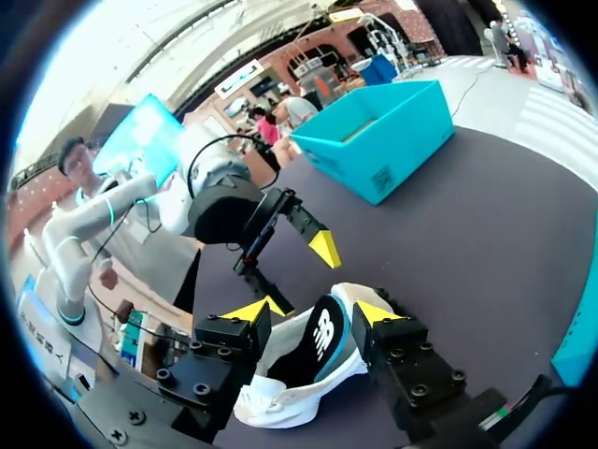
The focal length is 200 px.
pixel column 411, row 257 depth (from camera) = 0.26 m
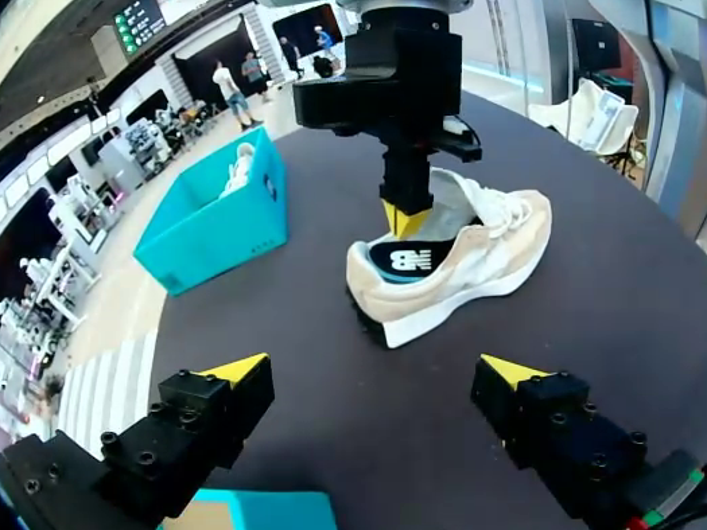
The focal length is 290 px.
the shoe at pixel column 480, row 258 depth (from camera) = 0.26 m
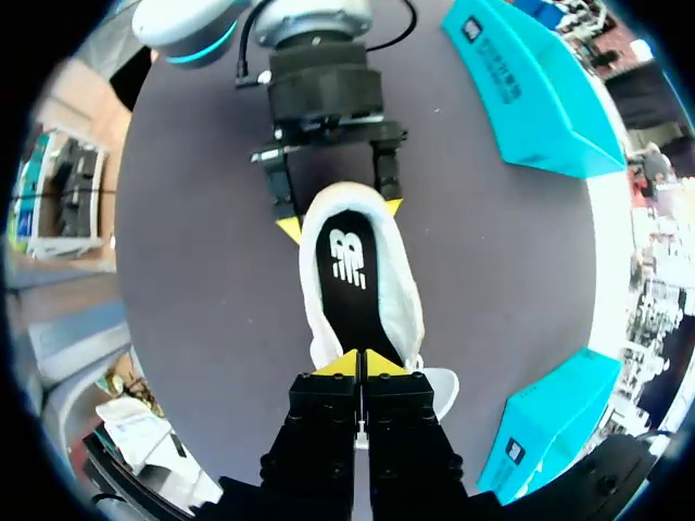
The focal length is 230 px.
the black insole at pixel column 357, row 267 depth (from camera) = 0.22 m
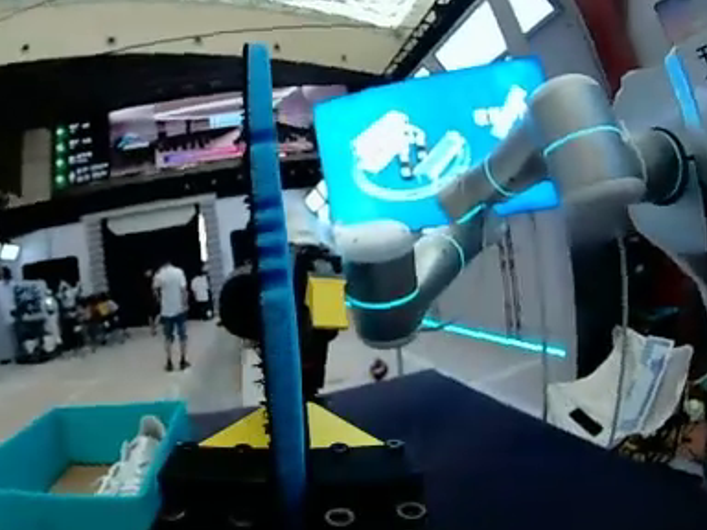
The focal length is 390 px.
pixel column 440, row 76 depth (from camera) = 1.47 m
